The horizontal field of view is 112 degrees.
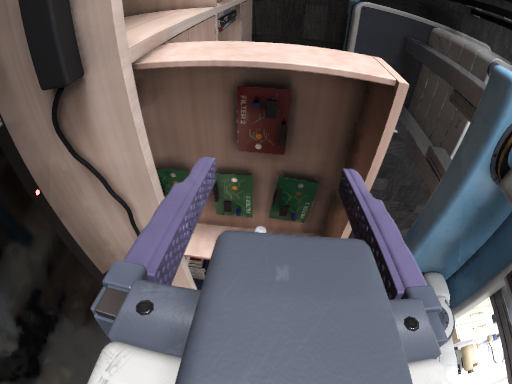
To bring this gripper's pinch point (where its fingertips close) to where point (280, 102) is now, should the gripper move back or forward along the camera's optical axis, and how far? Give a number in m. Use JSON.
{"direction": "forward", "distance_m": 0.113}

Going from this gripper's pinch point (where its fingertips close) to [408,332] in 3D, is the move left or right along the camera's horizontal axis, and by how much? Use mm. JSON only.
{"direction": "right", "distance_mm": 23}

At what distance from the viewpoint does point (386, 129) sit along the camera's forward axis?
0.715 feet

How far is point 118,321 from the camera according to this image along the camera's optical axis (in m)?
0.05

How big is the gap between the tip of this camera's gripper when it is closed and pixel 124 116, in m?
0.15

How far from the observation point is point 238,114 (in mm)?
296

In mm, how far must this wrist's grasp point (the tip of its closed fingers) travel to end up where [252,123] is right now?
154

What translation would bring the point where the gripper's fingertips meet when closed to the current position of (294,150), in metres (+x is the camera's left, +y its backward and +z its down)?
(-0.036, -0.169, -0.043)

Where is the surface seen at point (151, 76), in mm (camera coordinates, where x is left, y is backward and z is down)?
(125, -276, -138)

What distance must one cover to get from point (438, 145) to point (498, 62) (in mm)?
384

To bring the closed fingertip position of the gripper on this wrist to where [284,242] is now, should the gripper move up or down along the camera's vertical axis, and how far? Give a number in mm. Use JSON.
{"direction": "down", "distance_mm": 21}

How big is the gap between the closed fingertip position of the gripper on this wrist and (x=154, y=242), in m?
0.10

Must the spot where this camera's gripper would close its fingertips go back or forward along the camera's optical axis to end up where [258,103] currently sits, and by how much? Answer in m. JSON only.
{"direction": "forward", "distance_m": 0.106}

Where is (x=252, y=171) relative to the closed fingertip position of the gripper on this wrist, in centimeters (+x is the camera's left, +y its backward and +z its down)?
(1.9, -20.1, -1.7)

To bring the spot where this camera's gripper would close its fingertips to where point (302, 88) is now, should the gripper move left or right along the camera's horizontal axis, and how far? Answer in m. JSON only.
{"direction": "right", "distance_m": 0.037}

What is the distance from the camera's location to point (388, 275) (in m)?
0.08

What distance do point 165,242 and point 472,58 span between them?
93.5 centimetres

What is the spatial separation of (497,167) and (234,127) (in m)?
0.36

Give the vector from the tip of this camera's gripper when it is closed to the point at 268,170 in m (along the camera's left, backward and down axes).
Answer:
(-0.003, -0.197, -0.019)

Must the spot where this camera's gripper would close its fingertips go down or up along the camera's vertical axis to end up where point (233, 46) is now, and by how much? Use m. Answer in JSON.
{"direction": "up", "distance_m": 0.130}
